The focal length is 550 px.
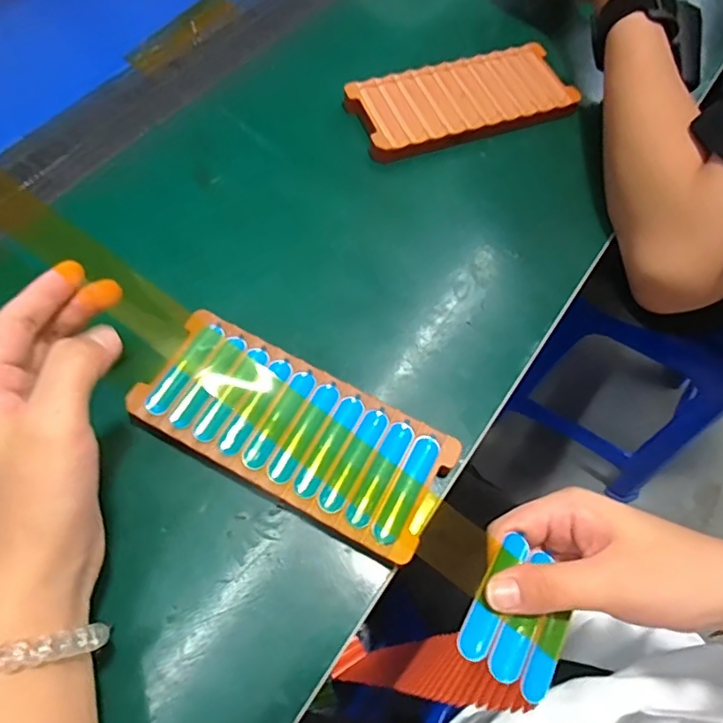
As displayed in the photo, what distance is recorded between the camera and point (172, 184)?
0.39 m

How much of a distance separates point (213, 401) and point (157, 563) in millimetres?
88

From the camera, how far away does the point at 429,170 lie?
418mm

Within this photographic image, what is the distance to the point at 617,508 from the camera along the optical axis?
26.8 centimetres

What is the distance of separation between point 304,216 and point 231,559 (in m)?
0.23

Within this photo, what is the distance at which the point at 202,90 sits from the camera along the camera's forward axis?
1.457 feet

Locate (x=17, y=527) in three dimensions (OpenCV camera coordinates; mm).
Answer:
(-128, 62, 205)

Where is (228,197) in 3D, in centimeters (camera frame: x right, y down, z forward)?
(-9.4, -11.5, 38.8)

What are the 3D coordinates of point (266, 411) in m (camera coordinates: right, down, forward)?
(-0.053, 0.028, 0.308)

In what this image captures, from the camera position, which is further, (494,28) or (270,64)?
(494,28)

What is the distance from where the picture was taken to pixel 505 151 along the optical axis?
0.43 m

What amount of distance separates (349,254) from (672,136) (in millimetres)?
221

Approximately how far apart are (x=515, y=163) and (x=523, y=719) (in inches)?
15.26

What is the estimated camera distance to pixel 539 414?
103.4 cm

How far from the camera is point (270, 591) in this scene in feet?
0.93

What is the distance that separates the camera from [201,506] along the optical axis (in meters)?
0.30

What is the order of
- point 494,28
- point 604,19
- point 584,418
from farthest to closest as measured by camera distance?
point 584,418 > point 494,28 > point 604,19

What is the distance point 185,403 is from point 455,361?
16.3cm

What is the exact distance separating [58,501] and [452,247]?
286 mm

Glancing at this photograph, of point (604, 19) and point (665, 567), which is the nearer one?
point (665, 567)

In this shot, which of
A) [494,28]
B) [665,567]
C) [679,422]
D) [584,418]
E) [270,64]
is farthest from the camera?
[584,418]

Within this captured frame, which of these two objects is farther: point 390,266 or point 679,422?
point 679,422

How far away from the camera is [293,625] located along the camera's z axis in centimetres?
27.6
